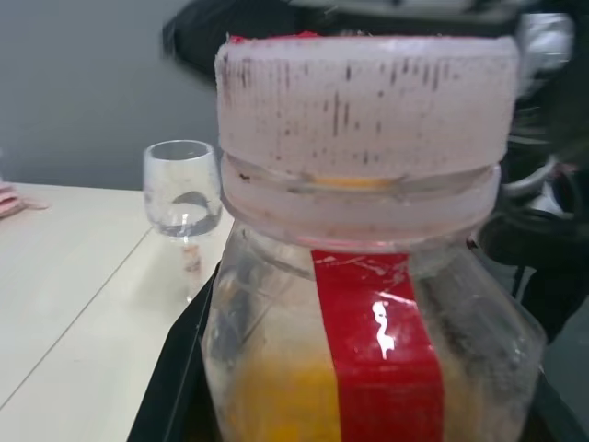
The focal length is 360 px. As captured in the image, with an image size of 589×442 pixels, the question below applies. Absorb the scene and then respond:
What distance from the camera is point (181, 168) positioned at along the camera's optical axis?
30.6cm

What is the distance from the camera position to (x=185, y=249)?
36.6 centimetres

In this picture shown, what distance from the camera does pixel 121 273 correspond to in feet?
1.387

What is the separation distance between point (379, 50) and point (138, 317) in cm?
37.6

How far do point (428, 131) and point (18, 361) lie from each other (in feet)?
1.263

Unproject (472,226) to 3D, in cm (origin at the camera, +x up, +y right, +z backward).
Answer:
(-0.1, 3.1, -6.2)

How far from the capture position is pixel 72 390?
288 mm

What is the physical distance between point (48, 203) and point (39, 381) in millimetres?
368

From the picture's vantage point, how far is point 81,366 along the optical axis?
1.011 ft

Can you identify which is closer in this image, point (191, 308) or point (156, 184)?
point (191, 308)

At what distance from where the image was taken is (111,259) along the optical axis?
0.446 metres

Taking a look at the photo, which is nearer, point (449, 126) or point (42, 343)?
point (449, 126)

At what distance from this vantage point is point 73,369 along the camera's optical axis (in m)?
0.305

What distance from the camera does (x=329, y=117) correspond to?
0.052 m

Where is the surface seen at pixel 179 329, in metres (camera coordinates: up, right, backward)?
(-0.020, -0.021, -0.068)
